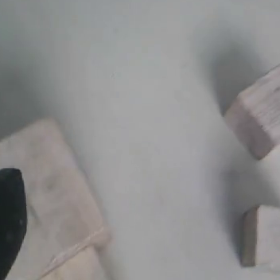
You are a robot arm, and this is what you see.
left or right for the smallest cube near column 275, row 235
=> right
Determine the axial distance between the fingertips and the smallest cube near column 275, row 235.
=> 12.1 centimeters
